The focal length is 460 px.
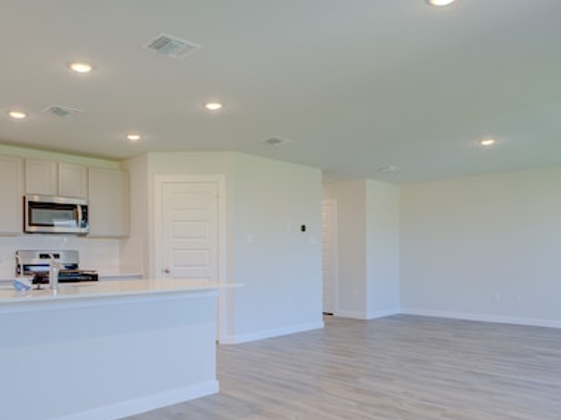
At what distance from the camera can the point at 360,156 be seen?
20.6ft

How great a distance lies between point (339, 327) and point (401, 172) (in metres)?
2.63

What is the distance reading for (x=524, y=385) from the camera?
13.2ft

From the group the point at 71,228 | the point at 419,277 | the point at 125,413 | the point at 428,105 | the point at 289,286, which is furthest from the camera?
the point at 419,277

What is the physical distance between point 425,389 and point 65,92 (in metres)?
3.80

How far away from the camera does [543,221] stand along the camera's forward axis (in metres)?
7.42

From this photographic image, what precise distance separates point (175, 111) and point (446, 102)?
7.73 feet

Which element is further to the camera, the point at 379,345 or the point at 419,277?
the point at 419,277

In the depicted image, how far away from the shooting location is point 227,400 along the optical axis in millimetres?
3444

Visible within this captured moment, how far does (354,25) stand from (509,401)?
9.70ft

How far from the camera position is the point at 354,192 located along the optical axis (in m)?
8.30

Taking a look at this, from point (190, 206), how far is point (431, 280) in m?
4.93

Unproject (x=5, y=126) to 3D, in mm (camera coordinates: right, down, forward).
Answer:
(-2736, -823, 4508)

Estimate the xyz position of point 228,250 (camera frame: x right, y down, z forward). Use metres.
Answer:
(-0.65, 0.52, 5.70)

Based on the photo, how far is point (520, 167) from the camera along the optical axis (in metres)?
7.47

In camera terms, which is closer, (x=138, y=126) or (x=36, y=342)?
(x=36, y=342)

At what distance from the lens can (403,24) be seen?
2.78 meters

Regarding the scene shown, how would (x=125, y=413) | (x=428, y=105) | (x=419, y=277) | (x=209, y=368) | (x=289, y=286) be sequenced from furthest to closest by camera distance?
(x=419, y=277)
(x=289, y=286)
(x=428, y=105)
(x=209, y=368)
(x=125, y=413)

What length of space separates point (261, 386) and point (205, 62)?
8.51ft

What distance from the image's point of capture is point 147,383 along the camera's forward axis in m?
3.19

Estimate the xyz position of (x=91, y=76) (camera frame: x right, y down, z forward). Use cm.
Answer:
(-137, -96, 337)

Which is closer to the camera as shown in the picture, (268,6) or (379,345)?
(268,6)

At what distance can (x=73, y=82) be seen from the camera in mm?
3474
